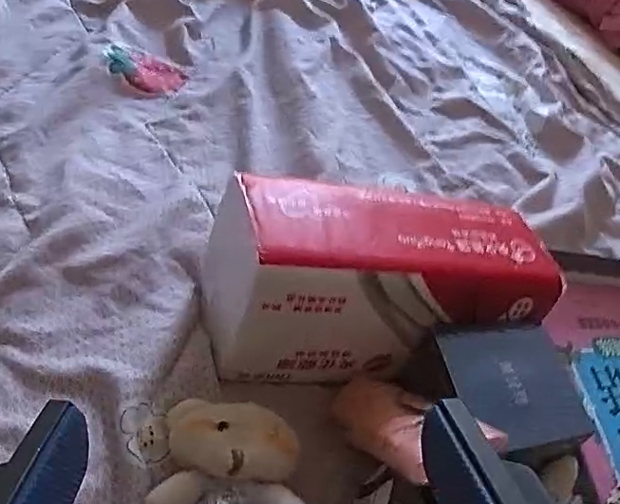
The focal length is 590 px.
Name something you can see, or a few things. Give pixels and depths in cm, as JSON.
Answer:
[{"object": "dark blue box", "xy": [513, 400], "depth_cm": 26.0}]

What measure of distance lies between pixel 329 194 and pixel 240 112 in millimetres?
185

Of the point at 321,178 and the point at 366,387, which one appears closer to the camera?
the point at 366,387

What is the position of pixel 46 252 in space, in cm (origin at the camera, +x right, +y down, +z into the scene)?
(-13.9, 0.0, 28.7)

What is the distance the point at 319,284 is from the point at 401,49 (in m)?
0.446

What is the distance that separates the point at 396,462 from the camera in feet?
0.727

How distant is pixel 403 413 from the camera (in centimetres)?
25.0

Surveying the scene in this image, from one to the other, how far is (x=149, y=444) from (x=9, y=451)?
0.062m

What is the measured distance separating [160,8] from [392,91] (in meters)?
0.234

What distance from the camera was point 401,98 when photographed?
0.546m

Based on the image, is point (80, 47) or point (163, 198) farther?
point (80, 47)

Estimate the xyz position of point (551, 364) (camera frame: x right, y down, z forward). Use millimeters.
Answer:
(126, 58, 282)

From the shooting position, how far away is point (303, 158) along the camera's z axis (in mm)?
422

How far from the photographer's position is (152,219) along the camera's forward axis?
333 mm

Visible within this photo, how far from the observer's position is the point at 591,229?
498 mm

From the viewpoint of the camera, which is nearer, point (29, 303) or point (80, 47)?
point (29, 303)

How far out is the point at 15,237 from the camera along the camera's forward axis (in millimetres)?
287

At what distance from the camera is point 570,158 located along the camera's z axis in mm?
563
